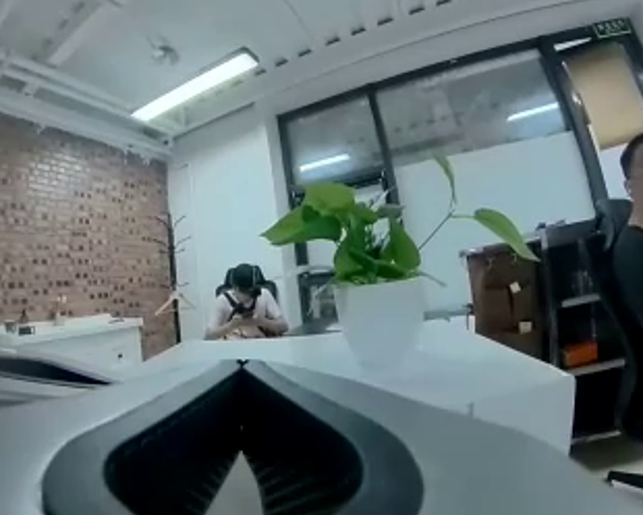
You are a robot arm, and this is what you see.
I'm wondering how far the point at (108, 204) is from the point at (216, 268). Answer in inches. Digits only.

48.5

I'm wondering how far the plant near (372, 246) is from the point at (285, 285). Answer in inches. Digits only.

98.0

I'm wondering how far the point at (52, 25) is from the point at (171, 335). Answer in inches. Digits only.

114.1

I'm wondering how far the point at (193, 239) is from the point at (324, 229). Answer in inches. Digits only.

119.5

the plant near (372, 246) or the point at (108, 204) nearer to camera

plant near (372, 246)

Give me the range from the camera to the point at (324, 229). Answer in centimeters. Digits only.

31.7

